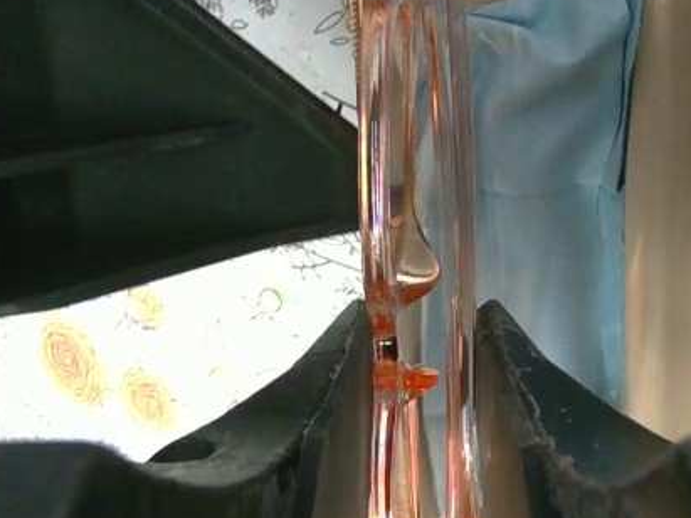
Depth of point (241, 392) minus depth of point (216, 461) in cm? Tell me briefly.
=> 17.9 cm.
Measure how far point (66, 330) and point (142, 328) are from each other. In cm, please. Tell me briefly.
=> roughly 4.4 cm
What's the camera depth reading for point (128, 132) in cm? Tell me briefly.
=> 12.9 cm.
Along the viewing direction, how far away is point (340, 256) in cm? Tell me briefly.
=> It's roughly 20.9 cm from the lens.
